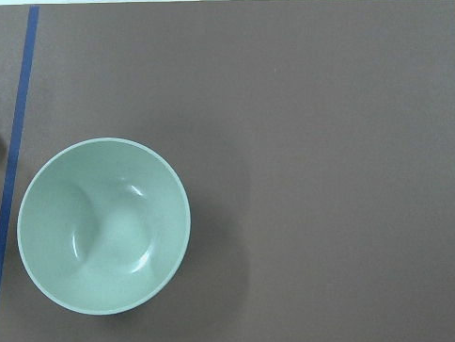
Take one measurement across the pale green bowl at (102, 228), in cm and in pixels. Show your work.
Real size ≈ 13.3 cm
Edge pixels: (40, 289), (166, 163)
Apparent size = √((166 − 40)² + (289 − 163)²) = 178 px
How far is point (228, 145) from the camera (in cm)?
38.5
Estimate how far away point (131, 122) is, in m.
0.401
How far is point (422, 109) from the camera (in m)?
0.369
